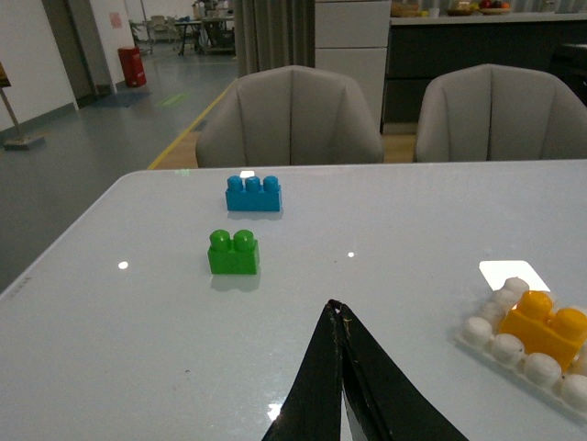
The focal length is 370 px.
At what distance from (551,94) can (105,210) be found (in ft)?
3.588

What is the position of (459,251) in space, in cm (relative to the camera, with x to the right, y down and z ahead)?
(24.8, 3.8, 54.6)

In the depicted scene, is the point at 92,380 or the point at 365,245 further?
the point at 365,245

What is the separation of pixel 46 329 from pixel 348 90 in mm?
827

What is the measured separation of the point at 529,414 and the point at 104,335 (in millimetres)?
450

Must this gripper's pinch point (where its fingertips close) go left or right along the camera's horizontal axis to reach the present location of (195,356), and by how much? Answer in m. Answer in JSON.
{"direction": "left", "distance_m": 0.115}

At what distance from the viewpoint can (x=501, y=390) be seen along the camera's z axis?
0.345 metres

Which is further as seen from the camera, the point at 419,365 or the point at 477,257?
the point at 477,257

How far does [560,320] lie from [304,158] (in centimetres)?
75.3

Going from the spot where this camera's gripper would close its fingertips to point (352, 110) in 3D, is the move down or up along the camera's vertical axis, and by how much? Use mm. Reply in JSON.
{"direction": "up", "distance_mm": 316}

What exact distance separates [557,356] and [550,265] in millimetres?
211

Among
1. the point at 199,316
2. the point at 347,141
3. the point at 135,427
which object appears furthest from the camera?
the point at 347,141

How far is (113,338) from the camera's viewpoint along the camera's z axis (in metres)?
0.425

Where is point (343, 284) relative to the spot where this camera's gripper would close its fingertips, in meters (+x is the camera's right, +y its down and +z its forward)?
(0.058, 0.057, 0.388)

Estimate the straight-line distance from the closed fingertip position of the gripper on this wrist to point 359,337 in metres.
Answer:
0.020

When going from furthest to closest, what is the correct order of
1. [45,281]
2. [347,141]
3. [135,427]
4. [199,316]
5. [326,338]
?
[347,141], [45,281], [199,316], [135,427], [326,338]

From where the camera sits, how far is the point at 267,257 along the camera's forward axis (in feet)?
1.793

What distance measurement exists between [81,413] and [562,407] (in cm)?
44.9

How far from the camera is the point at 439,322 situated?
1.394 ft

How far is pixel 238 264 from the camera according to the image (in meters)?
0.498

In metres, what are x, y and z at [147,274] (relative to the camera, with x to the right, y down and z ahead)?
(-0.210, 0.069, 0.524)

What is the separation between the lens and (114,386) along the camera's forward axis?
37.1 cm

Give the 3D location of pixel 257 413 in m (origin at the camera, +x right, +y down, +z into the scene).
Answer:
(-0.033, 0.174, 0.337)

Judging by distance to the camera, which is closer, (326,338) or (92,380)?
(326,338)

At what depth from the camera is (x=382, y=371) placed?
0.073 meters

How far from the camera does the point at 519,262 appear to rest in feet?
1.703

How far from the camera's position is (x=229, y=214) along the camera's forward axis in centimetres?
66.4
